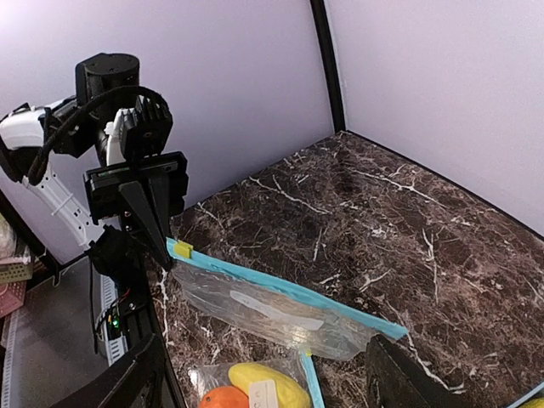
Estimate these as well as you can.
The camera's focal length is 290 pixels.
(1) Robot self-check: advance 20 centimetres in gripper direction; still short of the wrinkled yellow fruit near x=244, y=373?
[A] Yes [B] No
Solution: B
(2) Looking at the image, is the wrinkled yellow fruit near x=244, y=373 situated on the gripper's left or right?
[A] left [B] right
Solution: A
